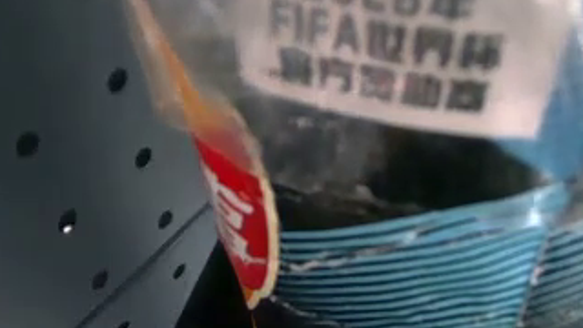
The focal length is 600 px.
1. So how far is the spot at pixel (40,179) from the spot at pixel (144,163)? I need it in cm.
2.9 centimetres
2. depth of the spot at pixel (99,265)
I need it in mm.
146 millimetres
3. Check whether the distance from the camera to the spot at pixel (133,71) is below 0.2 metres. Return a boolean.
True
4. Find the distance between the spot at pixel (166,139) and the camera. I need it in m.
0.149 metres
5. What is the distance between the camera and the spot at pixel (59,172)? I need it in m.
0.125 metres
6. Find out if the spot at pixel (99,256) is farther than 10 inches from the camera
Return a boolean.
False
